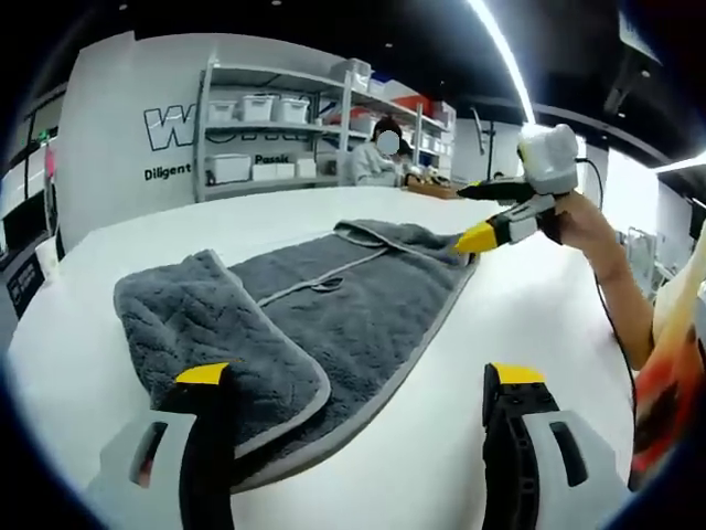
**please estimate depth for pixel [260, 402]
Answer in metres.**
0.110 metres

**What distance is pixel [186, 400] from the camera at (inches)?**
2.4 inches

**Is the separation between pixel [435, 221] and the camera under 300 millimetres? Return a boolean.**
false

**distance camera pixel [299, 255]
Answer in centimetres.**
31.9 centimetres

